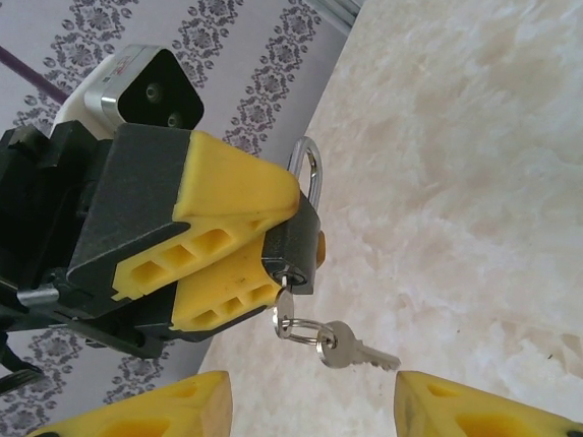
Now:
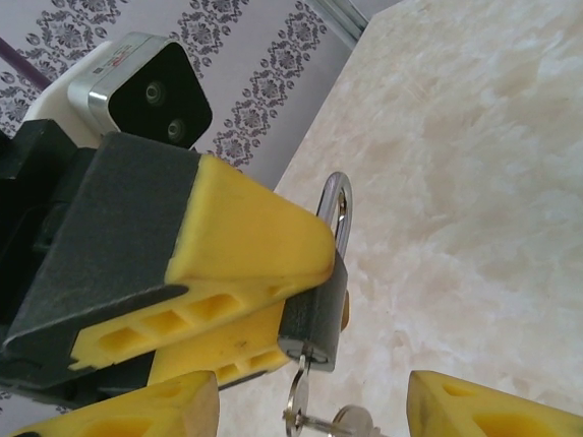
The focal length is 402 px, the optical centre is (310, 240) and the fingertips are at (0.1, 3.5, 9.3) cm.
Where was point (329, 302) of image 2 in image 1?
[300, 233]
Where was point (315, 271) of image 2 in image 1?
[284, 207]
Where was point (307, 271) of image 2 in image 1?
[278, 207]
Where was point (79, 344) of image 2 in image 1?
[118, 276]
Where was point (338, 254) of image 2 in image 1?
[306, 199]
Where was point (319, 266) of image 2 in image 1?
[287, 203]
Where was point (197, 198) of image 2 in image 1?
[191, 162]
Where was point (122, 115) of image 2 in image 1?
[129, 113]
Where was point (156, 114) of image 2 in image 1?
[156, 110]
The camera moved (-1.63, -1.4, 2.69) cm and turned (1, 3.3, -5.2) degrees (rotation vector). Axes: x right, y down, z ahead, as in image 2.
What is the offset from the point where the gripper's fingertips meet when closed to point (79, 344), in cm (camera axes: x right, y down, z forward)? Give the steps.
Match in image 1: (118, 276)
Lens distortion: small
Without the rotation = (118, 276) rotated by (-1, -3.3, 5.2) degrees = (86, 265)
Shift in y = 265 - 344 = -79 px
Pixels from centre = 265 - 240 = 25 px
Depth = (focal length * move down - pixels from centre * move ahead) / shift = (402 * (-1.4) - 25 * 2.69) / (-79) = (-562.8 - 67.25) / (-79) = -630.05 / (-79) = 8.0 cm
Right of the camera = (x - centre x) * depth / focal length = (79 - 310) * 8.0 / 402 = -4.6 cm
Down from the camera = (y - centre y) * depth / focal length = (344 - 240) * 8.0 / 402 = 2.1 cm
From the fingertips = (right, down, depth) - fingertips = (-4.6, 2.1, 8.0) - (0.1, 3.5, 9.3) = (-4.7, -1.4, -1.3) cm
Between the fingers? no
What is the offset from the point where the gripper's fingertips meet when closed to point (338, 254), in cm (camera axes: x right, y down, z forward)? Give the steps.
Match in image 1: (306, 199)
Lens distortion: small
Without the rotation = (306, 199) rotated by (-1, -3.3, 5.2) degrees = (286, 205)
Shift in x = 286 - 338 = -52 px
Pixels from centre = 286 - 310 = -24 px
Depth = (focal length * move right - pixels from centre * move ahead) / shift = (402 * (-1.63) - (-24) * 2.69) / (-52) = (-655.26 - (-64.56)) / (-52) = -590.7 / (-52) = 11.4 cm
Right of the camera = (x - centre x) * depth / focal length = (338 - 310) * 11.4 / 402 = 0.8 cm
Down from the camera = (y - centre y) * depth / focal length = (254 - 240) * 11.4 / 402 = 0.4 cm
From the fingertips = (right, down, depth) - fingertips = (0.8, 0.4, 11.4) - (0.1, 3.5, 9.3) = (0.7, -3.1, 2.1) cm
Between the fingers? no
